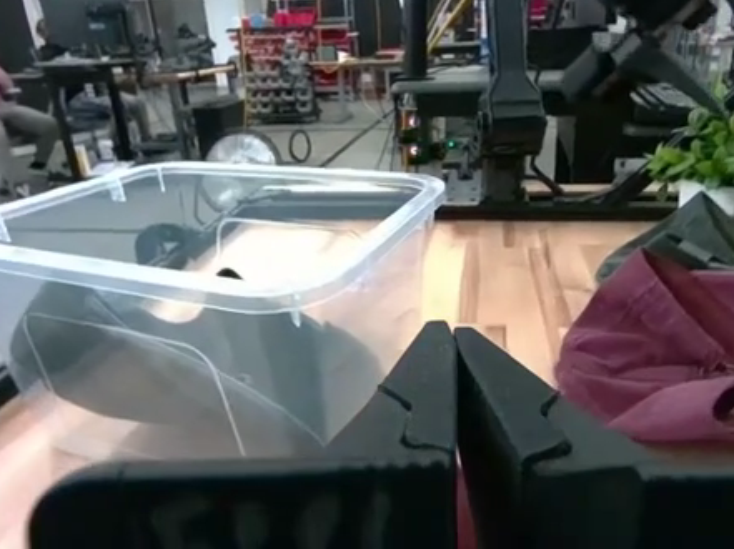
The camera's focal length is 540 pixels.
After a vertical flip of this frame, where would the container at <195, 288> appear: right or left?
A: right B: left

B

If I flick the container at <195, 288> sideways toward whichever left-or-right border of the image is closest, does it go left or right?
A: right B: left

B

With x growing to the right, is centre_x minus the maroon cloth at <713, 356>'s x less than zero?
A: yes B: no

A

